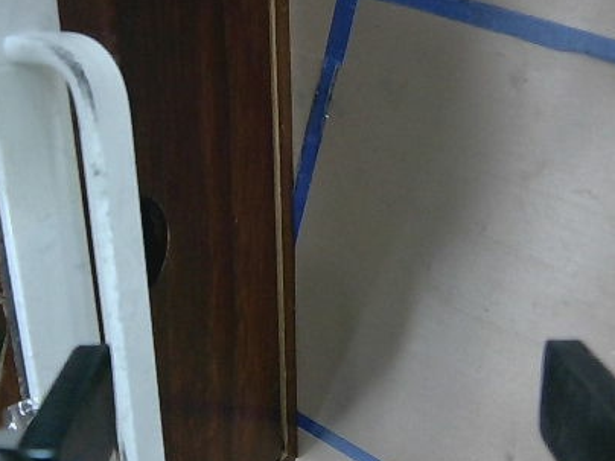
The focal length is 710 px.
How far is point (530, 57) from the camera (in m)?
0.28
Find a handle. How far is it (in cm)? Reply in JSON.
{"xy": [29, 63], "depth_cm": 19.1}
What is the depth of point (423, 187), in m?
0.31
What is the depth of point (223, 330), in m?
0.32
